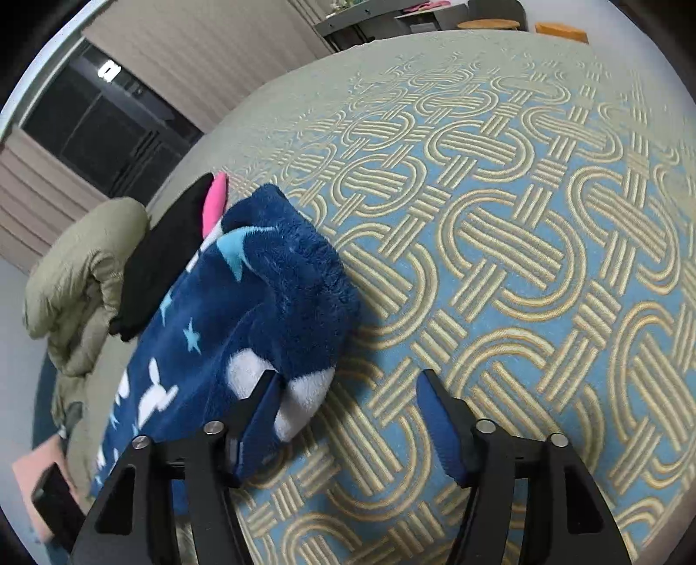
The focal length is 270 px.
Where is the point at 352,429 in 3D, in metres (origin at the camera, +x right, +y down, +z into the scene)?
(0.001, 0.067, 0.132)

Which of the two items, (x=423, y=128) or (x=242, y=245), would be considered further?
(x=423, y=128)

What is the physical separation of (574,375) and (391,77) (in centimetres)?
40.7

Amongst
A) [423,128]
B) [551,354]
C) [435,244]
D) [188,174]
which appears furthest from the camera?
[188,174]

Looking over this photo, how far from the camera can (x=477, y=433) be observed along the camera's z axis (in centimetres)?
7.0

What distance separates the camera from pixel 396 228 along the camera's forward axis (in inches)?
6.54

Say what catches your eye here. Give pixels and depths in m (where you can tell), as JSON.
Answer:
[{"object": "rolled olive duvet", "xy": [83, 270]}, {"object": "pink strip", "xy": [216, 200], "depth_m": 0.332}]

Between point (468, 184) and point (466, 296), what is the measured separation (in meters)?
0.079

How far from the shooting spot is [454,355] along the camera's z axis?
11.8 cm

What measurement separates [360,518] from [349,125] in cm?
35.5

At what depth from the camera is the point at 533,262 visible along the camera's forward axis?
111 mm

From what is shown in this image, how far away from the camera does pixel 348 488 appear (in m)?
0.118

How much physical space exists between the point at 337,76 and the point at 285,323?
536mm

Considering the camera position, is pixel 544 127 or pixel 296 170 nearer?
pixel 544 127

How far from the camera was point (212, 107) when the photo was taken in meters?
1.489

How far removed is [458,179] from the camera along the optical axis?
0.155 m

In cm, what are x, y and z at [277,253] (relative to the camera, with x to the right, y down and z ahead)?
(-3.5, -2.4, 12.5)

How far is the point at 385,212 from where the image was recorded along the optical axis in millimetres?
176
